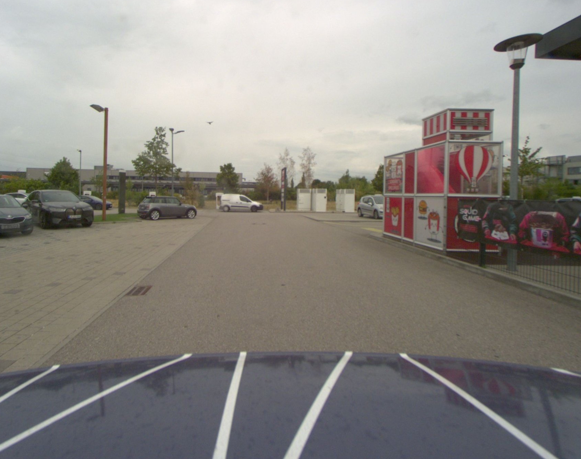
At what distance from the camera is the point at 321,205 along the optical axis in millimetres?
31326

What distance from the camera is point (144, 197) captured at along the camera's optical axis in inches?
1293

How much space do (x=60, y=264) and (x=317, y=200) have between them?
25882 millimetres

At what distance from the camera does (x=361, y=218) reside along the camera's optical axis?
22152mm

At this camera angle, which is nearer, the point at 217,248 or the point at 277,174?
the point at 217,248

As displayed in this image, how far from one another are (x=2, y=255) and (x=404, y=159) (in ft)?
36.6

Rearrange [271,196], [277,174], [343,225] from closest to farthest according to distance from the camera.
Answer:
[343,225], [277,174], [271,196]

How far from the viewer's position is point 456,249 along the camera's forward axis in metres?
7.47

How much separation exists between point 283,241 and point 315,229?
3.84 metres

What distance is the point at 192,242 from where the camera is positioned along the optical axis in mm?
10561

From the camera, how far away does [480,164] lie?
737 centimetres

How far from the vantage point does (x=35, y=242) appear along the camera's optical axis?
9.36m

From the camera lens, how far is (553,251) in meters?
5.08

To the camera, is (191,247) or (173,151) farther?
(173,151)

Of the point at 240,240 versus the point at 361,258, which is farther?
the point at 240,240

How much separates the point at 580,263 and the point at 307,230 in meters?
9.89

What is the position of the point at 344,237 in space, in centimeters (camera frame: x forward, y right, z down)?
(1193, 186, 26)

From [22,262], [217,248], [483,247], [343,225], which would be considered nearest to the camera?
[483,247]

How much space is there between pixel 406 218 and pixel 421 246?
94 centimetres

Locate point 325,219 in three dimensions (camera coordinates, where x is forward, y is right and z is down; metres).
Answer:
(19.96, 1.97, -0.67)

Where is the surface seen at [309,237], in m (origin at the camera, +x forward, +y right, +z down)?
(12.13, 0.60, 0.24)

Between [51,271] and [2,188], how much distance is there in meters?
36.9

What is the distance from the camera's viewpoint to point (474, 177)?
7.41m
